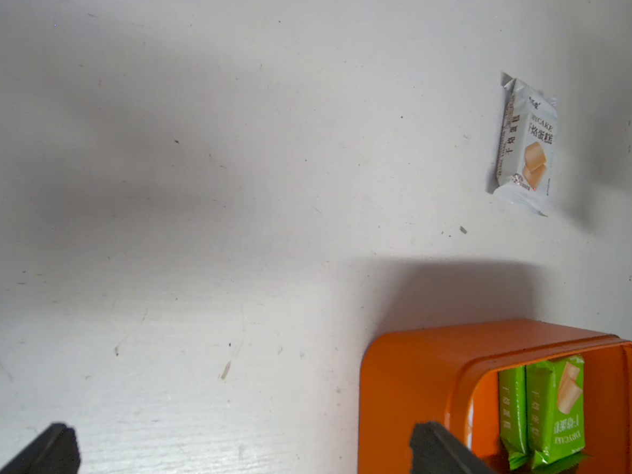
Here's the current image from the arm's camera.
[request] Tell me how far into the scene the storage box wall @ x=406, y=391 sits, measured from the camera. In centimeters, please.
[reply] I'd estimate 19.1 cm.
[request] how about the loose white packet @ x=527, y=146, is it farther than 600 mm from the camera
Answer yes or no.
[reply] no
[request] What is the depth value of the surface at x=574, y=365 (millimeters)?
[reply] The depth is 280 mm.
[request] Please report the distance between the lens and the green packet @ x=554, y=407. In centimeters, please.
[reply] About 26.9 cm from the camera.
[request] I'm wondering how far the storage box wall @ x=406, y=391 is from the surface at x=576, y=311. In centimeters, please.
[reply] Approximately 24.4 cm.
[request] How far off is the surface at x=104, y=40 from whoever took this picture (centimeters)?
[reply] Roughly 13.3 cm from the viewpoint.
